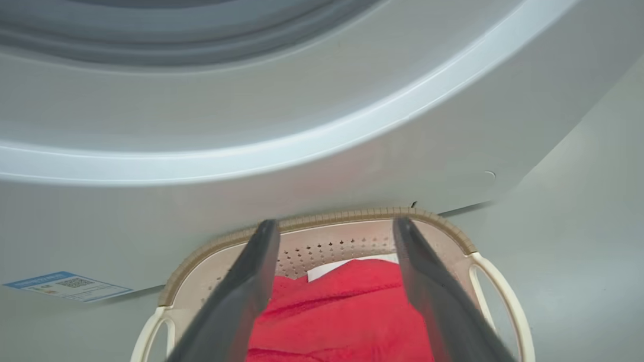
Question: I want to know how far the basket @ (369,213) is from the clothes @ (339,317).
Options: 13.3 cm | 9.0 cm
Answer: 9.0 cm

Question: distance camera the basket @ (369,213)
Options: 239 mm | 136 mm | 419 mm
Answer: 239 mm

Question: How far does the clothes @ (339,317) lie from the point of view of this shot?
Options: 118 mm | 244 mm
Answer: 244 mm

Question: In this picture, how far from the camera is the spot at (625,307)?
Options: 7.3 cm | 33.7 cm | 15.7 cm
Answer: 33.7 cm

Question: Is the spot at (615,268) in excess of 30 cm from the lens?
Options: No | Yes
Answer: Yes

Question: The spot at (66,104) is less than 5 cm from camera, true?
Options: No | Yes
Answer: No

